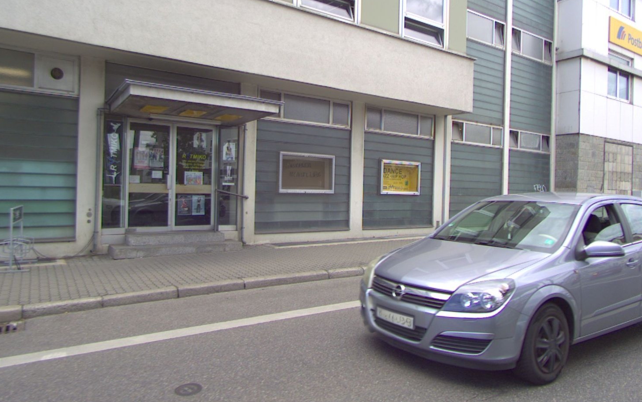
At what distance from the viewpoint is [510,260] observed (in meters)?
3.75

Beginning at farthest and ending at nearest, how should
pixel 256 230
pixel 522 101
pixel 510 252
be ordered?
pixel 522 101 → pixel 256 230 → pixel 510 252

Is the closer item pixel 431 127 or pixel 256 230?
pixel 256 230

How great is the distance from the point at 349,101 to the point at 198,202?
4940mm

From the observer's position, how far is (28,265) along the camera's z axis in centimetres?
684

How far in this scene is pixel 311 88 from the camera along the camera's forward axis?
10632mm

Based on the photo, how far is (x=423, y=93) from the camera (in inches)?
479

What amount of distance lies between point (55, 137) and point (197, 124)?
2.90m

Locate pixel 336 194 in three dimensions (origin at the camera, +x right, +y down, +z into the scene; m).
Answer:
(0.40, -0.18, 11.66)

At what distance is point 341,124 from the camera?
11.7m

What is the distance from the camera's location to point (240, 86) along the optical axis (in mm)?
9789

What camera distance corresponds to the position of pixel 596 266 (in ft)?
13.0

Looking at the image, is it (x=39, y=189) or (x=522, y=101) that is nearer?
(x=39, y=189)

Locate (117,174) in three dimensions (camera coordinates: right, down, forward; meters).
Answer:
(-4.13, -0.51, 8.43)

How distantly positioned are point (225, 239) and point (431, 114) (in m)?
7.88

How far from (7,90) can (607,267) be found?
911 cm

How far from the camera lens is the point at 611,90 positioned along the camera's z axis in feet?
63.2

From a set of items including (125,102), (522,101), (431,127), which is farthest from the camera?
(522,101)

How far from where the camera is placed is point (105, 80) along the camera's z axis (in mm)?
9802

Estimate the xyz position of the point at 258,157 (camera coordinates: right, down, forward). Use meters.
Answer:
(-1.52, -1.02, 10.25)

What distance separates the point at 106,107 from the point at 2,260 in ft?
10.5

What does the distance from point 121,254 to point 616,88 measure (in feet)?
71.8
